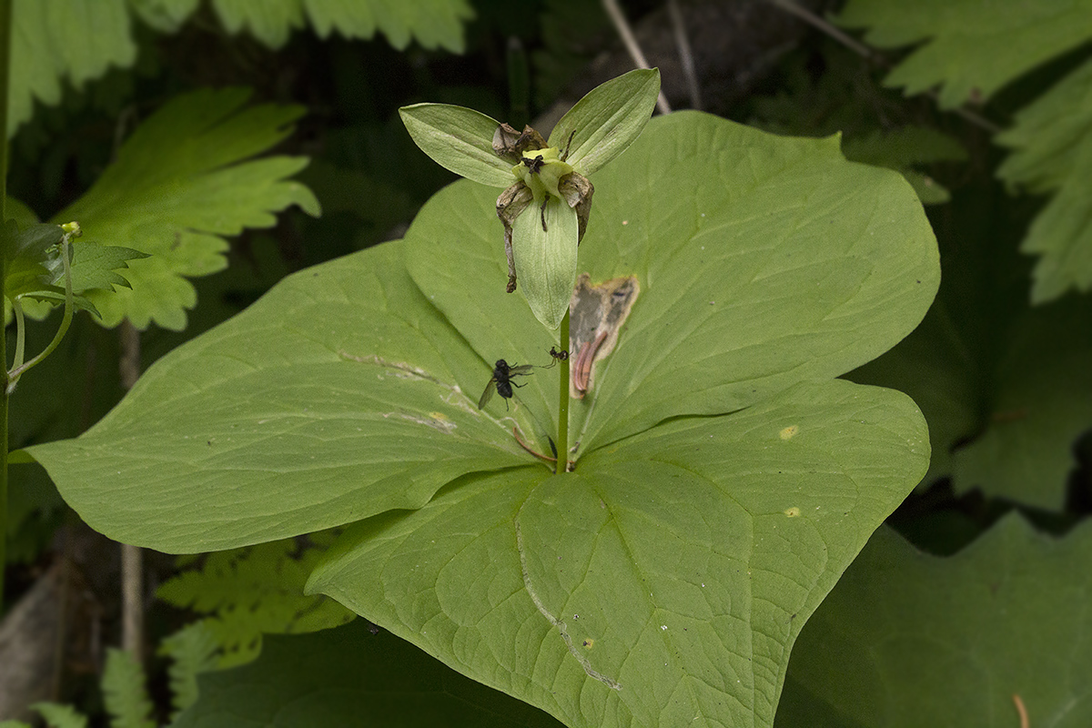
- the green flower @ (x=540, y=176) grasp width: 0.04m
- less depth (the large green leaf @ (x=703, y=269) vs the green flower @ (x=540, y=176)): the green flower
